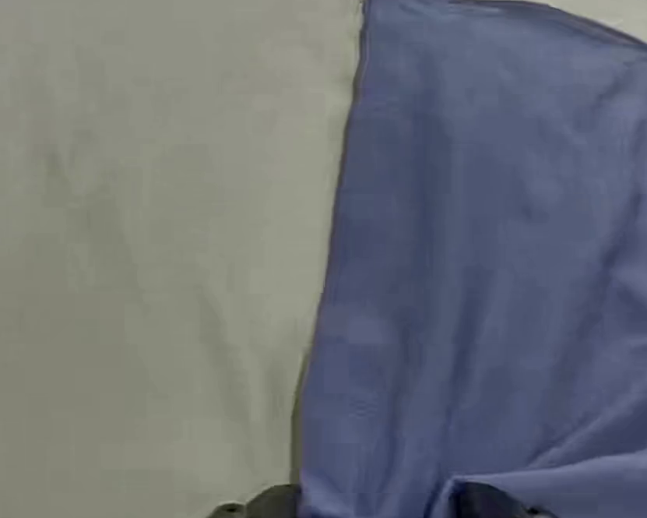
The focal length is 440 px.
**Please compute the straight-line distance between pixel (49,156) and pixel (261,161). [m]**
About 0.123 m apart.

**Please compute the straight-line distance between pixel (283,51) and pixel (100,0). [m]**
About 0.310 m apart.

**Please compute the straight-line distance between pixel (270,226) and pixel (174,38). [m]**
About 0.228 m apart.

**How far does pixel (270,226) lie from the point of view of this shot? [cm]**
17.6 cm from the camera.

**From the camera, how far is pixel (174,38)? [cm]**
Roughly 30.9 cm from the viewpoint.

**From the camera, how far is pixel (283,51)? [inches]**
That's 11.3 in.

